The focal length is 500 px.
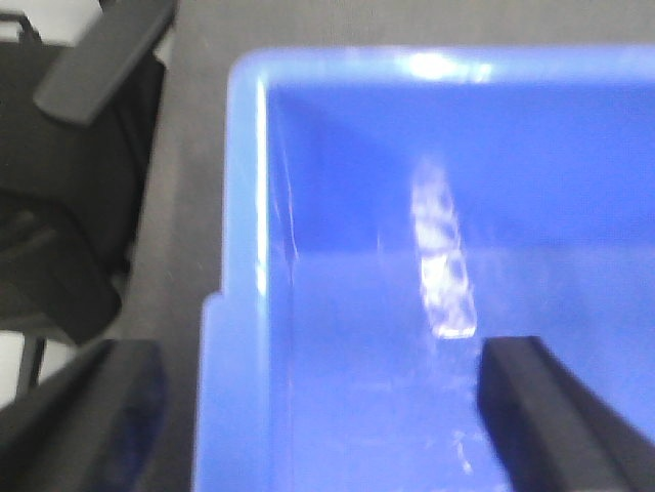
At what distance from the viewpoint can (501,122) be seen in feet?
0.81

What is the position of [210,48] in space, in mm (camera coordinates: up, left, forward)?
(169, 100, 491)

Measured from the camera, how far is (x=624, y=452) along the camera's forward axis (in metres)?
0.07

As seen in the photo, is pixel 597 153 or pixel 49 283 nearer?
pixel 597 153

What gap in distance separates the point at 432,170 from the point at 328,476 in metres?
0.19

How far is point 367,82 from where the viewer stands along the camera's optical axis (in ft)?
0.75

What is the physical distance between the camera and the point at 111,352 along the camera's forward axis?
0.318 ft

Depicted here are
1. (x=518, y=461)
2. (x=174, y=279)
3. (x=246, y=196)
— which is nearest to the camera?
(x=518, y=461)

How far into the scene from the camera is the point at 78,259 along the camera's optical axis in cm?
78.1

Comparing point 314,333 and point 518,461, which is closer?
point 518,461

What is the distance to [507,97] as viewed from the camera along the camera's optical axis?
0.767ft

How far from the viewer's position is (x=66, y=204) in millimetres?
792

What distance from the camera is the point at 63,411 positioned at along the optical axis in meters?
0.08

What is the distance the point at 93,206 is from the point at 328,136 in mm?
688

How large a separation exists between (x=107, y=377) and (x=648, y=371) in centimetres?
36.9

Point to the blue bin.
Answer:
(430, 205)

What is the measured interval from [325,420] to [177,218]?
0.19m

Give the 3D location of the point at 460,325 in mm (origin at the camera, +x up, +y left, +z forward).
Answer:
(-69, -99, 343)
